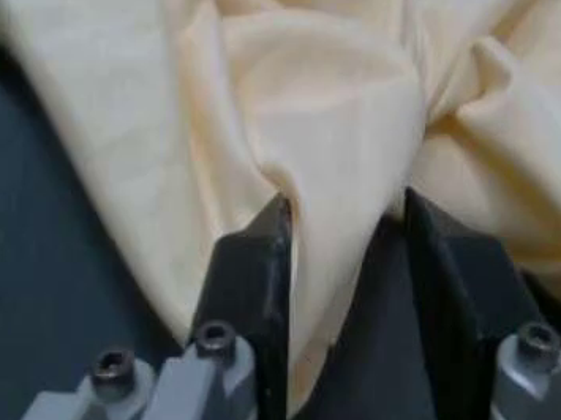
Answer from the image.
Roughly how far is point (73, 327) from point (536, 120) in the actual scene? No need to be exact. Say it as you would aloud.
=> seven inches
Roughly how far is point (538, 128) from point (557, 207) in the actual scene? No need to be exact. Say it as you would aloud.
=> one inch
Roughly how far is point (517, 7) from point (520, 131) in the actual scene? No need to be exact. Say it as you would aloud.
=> two inches
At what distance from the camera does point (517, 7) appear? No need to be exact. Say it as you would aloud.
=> nine inches
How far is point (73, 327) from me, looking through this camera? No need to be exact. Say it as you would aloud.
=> seven inches
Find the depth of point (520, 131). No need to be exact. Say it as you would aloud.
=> eight inches
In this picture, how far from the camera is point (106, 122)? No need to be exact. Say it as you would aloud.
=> seven inches
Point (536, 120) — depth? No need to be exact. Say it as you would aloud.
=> eight inches
